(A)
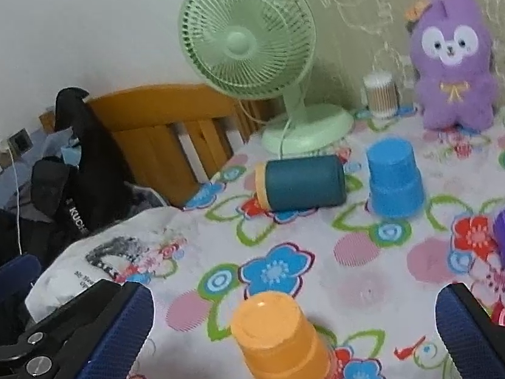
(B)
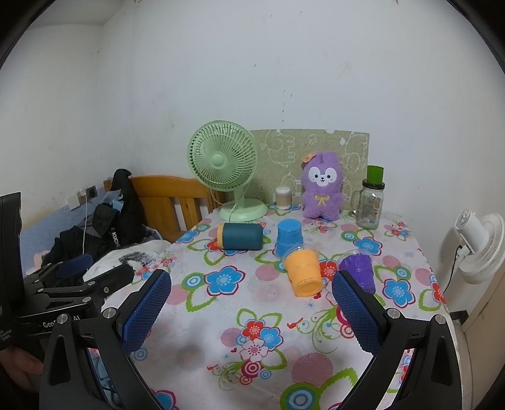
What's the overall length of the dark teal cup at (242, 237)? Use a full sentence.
The actual length of the dark teal cup at (242, 237) is close to 11.4 centimeters.
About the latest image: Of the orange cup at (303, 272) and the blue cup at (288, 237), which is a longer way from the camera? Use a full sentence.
Between the orange cup at (303, 272) and the blue cup at (288, 237), the more distant from the lens is the blue cup.
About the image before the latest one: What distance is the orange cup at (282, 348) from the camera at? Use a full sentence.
Measured from the camera, the orange cup at (282, 348) is 24.2 centimeters away.
